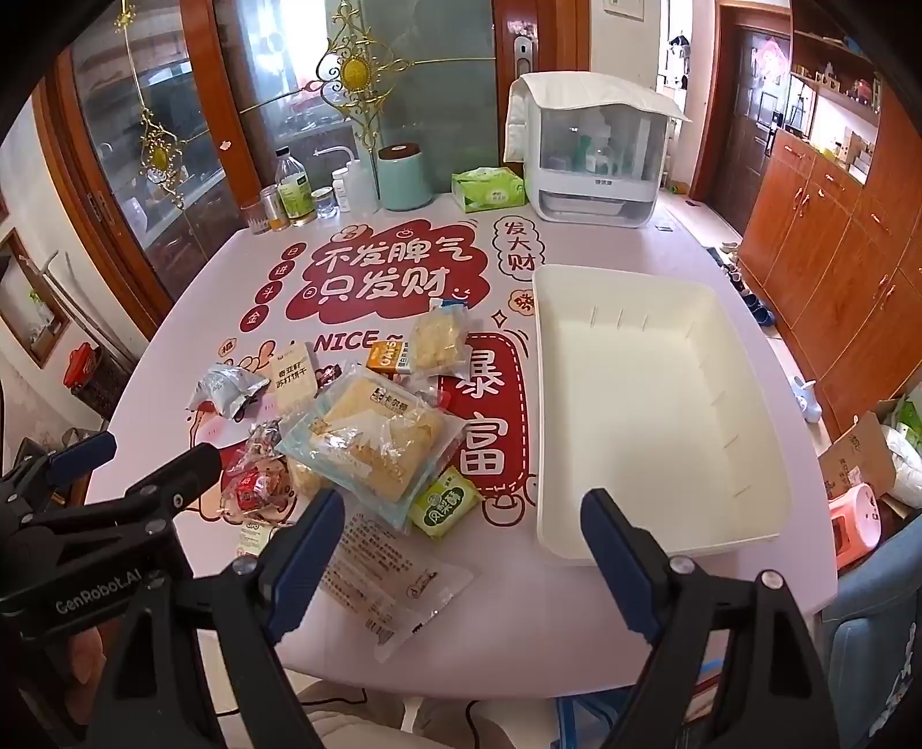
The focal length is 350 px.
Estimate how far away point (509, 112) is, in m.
0.498
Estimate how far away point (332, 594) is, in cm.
22.9
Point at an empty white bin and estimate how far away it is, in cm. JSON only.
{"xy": [634, 415], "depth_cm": 34.2}
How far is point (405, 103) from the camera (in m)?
0.536
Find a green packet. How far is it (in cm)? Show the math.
Position in the image: (447, 502)
Endpoints: (418, 529), (469, 479)
Size in the image = sqrt((469 - 418)**2 + (529 - 479)**2) = 71 px
Actual size ~ 6.2 cm
Distance from the camera = focal length * actual size / size in the image = 350 * 6.2 / 71 = 30.6 cm
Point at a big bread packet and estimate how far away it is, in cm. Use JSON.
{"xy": [369, 438], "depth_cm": 30.1}
